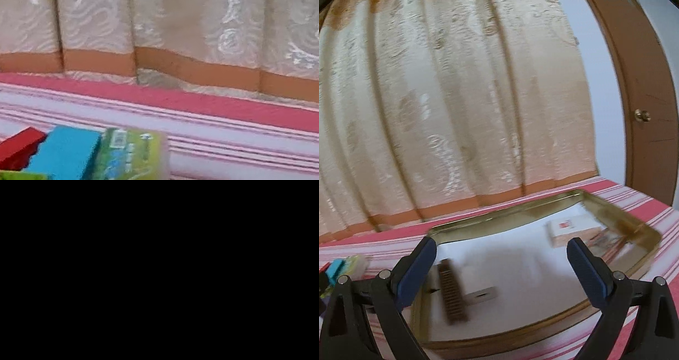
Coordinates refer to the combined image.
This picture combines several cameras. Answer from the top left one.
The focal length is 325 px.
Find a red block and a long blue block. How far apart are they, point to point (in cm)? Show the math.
Red block: at (5, 154), depth ~ 21.7 cm
Long blue block: at (70, 168), depth ~ 21.2 cm
Difference in the image plane ~ 4.8 cm
Depth difference = 21.7 - 21.2 = 0.5 cm
Distance = sqrt(difference in the image plane**2 + depth difference**2) = sqrt(4.8**2 + 0.5**2) = 4.8 cm
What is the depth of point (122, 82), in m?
0.399
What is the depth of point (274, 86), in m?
0.373
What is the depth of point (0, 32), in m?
0.394
